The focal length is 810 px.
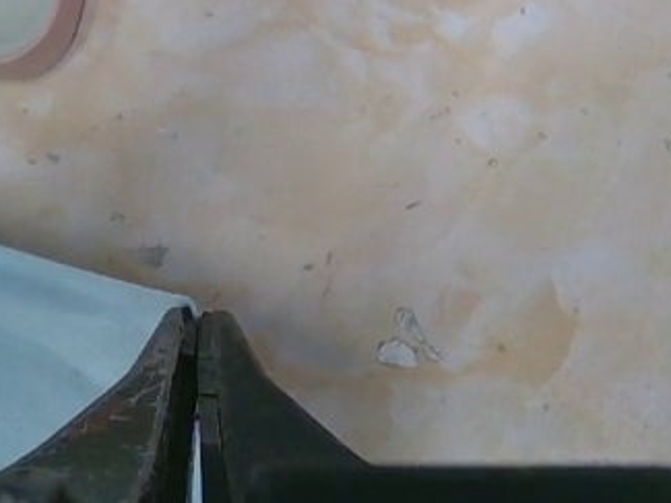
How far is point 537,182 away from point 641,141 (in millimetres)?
22

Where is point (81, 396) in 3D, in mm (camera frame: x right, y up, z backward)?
(-55, -32, -171)

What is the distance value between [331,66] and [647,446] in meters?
0.099

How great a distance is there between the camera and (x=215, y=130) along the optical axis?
0.584 feet

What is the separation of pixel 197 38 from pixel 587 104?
8.5 cm

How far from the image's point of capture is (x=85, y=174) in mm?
179

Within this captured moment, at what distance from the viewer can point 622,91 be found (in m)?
0.172

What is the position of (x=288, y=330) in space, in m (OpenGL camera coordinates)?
(-0.010, -0.017, -0.172)

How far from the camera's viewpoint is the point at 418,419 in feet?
0.550

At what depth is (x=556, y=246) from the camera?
0.170 meters

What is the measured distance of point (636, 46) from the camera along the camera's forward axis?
0.568 ft

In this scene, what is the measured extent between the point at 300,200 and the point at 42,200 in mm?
60

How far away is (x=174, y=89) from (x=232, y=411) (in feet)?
0.338

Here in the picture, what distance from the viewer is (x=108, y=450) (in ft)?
0.273

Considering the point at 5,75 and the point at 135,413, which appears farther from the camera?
the point at 5,75

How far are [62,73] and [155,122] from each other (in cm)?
2.7

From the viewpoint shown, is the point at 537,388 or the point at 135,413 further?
the point at 537,388

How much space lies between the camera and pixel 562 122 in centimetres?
17.3

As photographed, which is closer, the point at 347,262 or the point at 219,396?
the point at 219,396

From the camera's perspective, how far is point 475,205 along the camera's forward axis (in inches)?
6.76

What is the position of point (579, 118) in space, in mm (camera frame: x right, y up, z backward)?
(49, 27, -172)
